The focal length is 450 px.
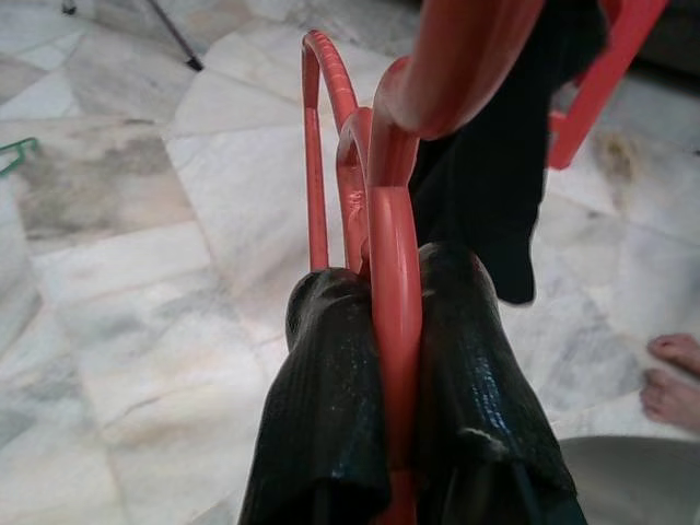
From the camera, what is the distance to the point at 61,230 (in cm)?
83.0

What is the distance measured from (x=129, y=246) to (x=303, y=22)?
2.406 ft

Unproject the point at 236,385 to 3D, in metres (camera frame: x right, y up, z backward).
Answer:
(-0.200, -0.207, -0.734)

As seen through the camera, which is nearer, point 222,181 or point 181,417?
point 181,417

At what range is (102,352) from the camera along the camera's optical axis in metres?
0.735

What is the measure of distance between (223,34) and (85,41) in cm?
31.8

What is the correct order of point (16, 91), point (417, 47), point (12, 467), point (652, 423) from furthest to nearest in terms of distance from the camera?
point (16, 91), point (652, 423), point (12, 467), point (417, 47)

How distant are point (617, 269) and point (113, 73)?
1188 millimetres

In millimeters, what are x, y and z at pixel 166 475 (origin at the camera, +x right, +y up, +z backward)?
(-288, -325, -666)

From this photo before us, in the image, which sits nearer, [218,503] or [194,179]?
[218,503]

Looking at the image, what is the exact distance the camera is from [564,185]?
3.301ft

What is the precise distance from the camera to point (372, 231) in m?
0.075

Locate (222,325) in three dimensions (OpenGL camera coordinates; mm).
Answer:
(-236, -113, -777)

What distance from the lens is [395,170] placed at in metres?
0.072

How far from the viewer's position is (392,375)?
65 millimetres

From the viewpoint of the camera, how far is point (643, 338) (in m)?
0.859

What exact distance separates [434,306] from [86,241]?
0.917m

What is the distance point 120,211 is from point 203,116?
0.920 feet

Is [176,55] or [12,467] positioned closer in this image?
[12,467]

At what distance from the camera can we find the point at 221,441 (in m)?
0.696

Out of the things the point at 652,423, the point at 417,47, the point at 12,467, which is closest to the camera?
the point at 417,47

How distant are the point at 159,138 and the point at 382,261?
1001 millimetres

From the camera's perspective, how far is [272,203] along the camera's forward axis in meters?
0.902
